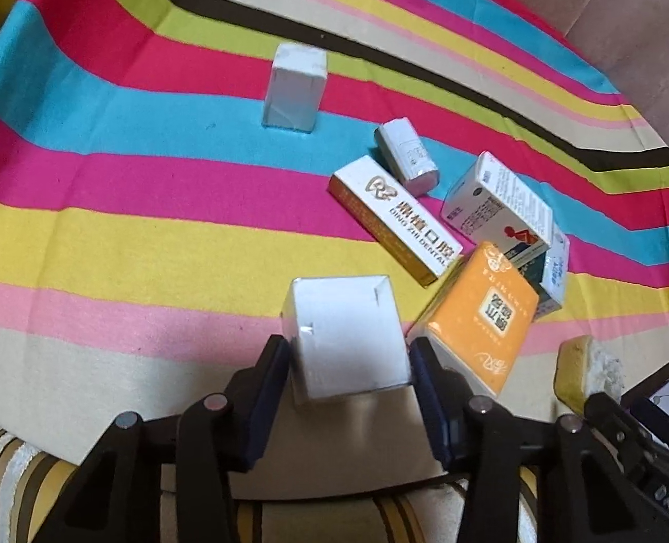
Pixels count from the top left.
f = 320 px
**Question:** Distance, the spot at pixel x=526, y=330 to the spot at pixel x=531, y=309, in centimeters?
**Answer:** 1.4 cm.

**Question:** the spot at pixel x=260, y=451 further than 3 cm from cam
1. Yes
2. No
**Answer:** 1

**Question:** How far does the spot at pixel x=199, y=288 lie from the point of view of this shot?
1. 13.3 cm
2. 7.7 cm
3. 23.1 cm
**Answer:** 1

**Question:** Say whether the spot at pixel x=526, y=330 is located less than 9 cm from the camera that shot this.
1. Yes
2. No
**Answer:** 2

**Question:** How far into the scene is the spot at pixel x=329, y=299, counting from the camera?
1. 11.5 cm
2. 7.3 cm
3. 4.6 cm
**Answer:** 1

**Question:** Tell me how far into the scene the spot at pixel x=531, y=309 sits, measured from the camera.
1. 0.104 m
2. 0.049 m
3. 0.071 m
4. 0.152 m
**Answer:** 4

